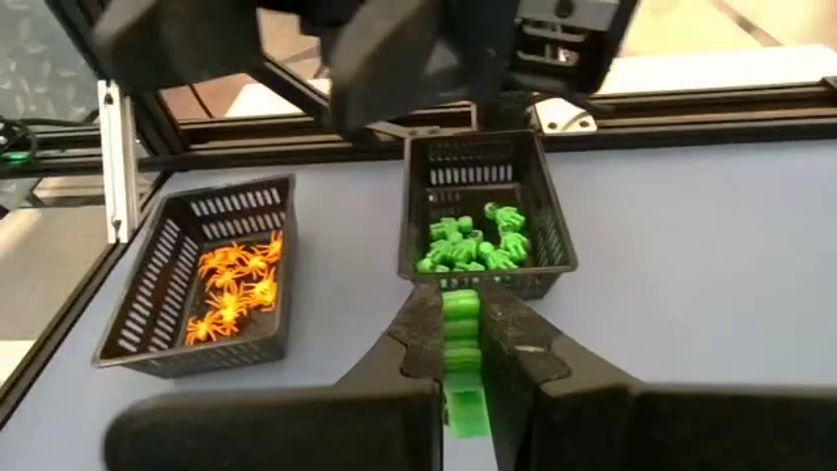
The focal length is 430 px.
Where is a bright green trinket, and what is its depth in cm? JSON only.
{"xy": [461, 373], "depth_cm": 9.2}
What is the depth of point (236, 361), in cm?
27.9
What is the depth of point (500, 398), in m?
0.080
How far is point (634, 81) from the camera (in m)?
0.465
